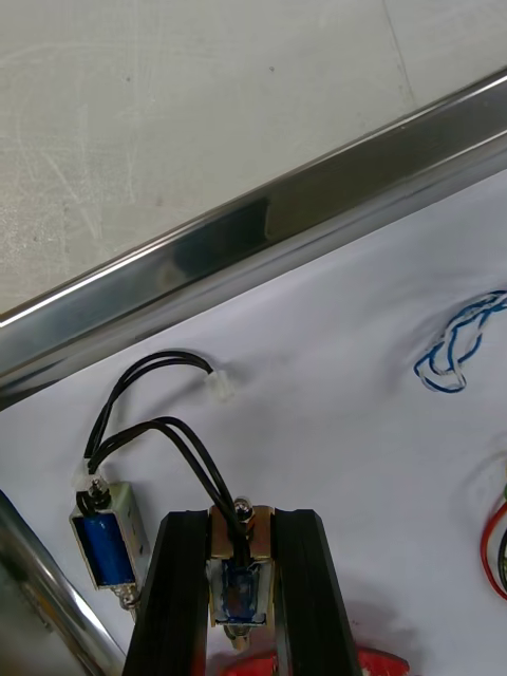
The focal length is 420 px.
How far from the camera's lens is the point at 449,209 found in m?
0.117

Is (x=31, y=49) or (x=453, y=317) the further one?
(x=453, y=317)

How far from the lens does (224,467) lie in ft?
0.437

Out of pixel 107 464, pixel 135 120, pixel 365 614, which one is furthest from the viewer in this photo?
pixel 365 614

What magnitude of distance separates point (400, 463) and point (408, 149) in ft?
0.322

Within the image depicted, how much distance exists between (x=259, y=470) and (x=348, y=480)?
0.030 metres

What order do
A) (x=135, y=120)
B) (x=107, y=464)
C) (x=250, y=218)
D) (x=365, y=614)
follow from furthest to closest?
(x=365, y=614) → (x=107, y=464) → (x=135, y=120) → (x=250, y=218)

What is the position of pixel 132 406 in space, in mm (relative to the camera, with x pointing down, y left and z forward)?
(24, 34, 126)

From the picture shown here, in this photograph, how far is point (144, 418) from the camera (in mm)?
127

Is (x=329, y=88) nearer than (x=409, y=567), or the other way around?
(x=329, y=88)

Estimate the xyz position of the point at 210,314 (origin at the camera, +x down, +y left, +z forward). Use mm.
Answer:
(-4, 9, 120)

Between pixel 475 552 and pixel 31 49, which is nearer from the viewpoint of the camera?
pixel 31 49

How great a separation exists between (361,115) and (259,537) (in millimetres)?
111

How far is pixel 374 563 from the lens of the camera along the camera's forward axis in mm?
146

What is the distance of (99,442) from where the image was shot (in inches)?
5.00

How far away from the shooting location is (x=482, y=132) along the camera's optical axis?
85mm

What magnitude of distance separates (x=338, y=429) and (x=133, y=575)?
7.8 cm

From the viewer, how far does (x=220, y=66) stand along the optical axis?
0.106 meters

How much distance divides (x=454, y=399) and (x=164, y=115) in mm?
120

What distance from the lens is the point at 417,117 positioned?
0.084m

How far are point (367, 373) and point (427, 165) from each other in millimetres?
64

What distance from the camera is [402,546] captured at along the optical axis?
14.5cm

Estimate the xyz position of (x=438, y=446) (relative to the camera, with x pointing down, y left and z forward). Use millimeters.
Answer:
(39, -64, 135)
